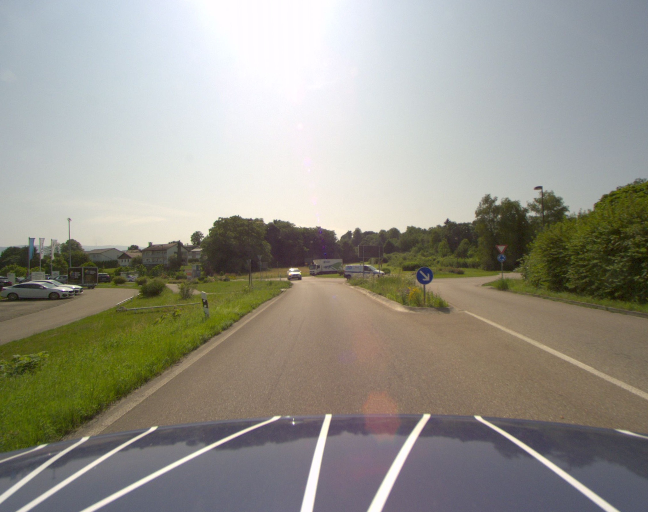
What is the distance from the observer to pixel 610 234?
973 cm

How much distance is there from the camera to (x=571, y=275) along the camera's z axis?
38.6 feet

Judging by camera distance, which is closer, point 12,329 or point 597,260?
point 597,260

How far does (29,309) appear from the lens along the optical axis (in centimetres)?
2036

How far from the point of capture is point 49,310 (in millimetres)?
20308

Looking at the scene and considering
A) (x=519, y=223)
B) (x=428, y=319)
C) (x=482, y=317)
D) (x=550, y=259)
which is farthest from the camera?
(x=519, y=223)

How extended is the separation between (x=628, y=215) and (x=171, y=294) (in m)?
29.7

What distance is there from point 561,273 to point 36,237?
6940cm

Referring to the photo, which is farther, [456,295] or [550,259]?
[456,295]

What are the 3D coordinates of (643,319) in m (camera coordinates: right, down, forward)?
(9.03, 1.80, 7.98)

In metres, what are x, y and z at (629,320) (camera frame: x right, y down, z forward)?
(8.86, 1.89, 8.20)

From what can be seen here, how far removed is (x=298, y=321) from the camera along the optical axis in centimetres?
903

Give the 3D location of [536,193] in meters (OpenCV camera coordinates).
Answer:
(18.70, -5.47, 25.59)

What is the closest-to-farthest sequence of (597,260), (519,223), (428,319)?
(428,319) → (597,260) → (519,223)

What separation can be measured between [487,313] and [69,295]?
3179 centimetres

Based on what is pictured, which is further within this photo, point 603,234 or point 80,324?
point 80,324

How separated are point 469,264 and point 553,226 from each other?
774 inches

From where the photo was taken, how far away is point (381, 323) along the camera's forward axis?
27.7 feet

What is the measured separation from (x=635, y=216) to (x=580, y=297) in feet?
10.9

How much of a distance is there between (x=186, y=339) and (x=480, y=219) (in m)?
75.2

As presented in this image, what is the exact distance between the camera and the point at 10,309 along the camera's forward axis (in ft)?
66.3

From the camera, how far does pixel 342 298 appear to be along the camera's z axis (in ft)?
52.5

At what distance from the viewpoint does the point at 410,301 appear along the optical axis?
443 inches
